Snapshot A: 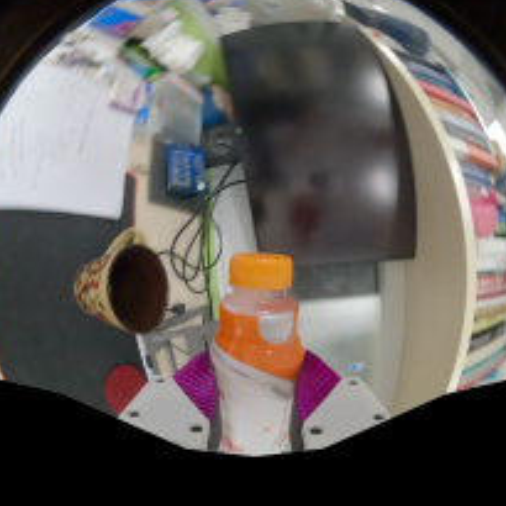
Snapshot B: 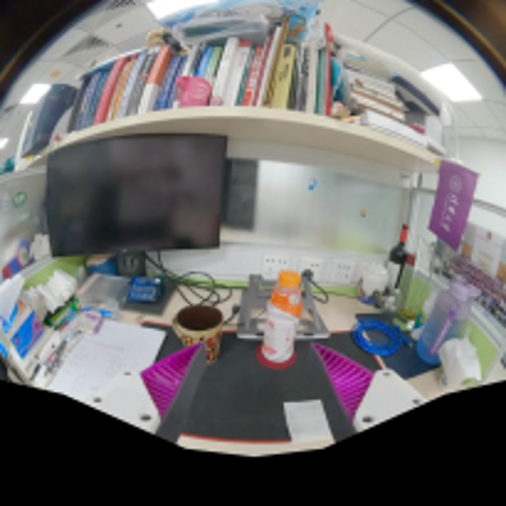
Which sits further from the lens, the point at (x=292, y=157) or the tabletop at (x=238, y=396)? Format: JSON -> {"value": "point at (x=292, y=157)"}
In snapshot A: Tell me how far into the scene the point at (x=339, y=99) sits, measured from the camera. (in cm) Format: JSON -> {"value_cm": 28.9}
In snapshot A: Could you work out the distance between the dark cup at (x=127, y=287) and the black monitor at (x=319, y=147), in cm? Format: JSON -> {"value_cm": 36.9}
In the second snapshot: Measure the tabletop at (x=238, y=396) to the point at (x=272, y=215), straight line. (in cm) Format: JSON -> {"value_cm": 50.2}
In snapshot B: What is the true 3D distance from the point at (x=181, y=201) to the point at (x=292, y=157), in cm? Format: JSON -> {"value_cm": 34.2}
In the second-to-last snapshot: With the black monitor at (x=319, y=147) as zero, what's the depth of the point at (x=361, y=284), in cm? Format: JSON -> {"value_cm": 9.8}
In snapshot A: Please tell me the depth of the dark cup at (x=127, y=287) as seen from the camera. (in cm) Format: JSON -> {"value_cm": 23.6}
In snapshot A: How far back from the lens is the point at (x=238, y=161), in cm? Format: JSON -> {"value_cm": 44.8}
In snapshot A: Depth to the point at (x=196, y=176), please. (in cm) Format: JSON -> {"value_cm": 40.4}
